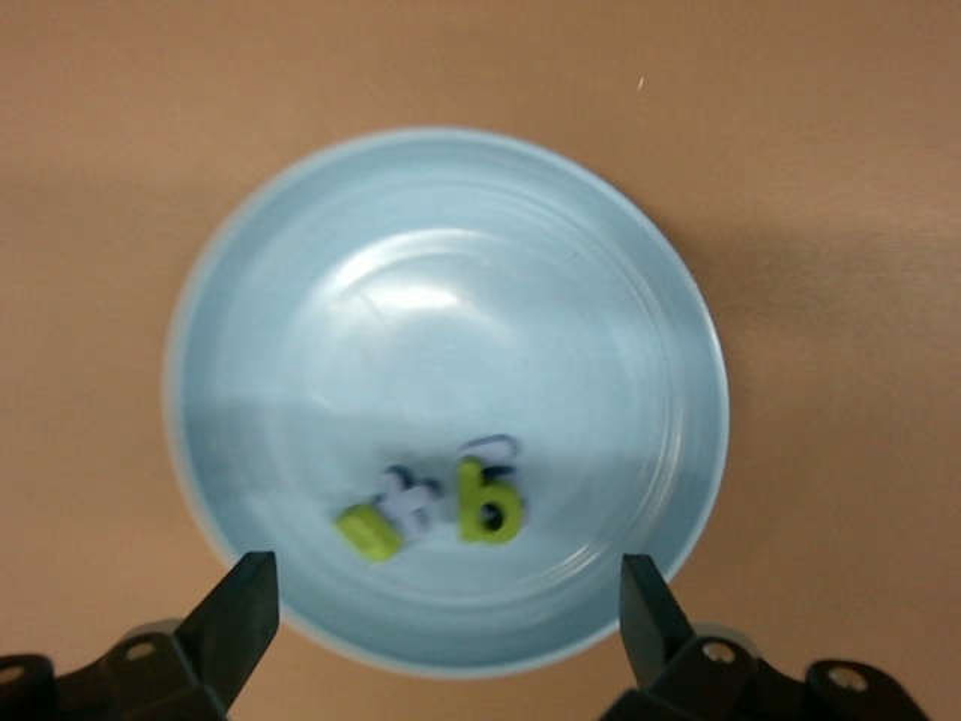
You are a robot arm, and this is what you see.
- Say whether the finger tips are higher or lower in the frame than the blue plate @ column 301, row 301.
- Lower
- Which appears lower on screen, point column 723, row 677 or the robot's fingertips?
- Point column 723, row 677
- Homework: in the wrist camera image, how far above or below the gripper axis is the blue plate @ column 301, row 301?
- Up: 82 millimetres
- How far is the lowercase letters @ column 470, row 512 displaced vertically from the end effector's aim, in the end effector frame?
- Up: 4 millimetres
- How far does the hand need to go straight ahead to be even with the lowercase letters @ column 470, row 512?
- 52 millimetres
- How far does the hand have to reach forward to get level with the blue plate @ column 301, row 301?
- 64 millimetres
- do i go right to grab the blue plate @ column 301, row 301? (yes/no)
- No
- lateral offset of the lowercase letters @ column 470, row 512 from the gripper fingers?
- Right: 5 millimetres
